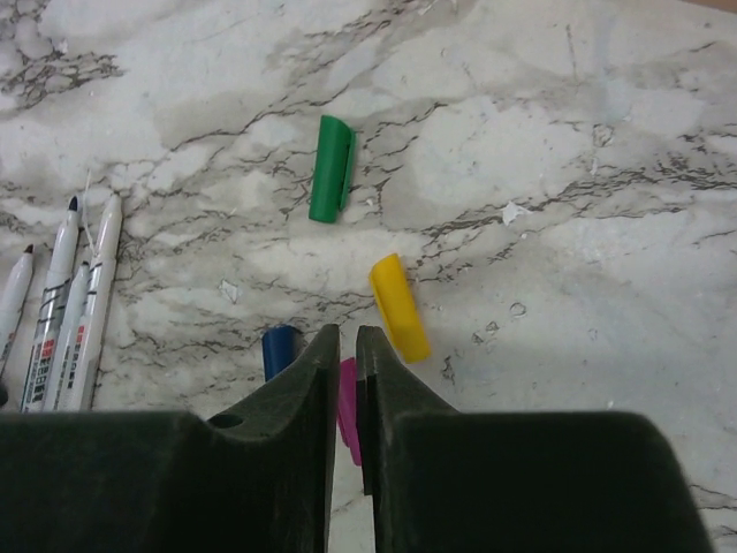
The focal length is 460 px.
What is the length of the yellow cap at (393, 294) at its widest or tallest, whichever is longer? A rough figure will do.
About 40 mm.
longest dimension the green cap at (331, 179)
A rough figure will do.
About 40 mm.
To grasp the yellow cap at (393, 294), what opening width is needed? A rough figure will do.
About 13 mm.
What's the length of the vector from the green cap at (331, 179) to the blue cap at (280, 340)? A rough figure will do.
About 68 mm.
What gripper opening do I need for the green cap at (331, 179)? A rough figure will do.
About 15 mm.
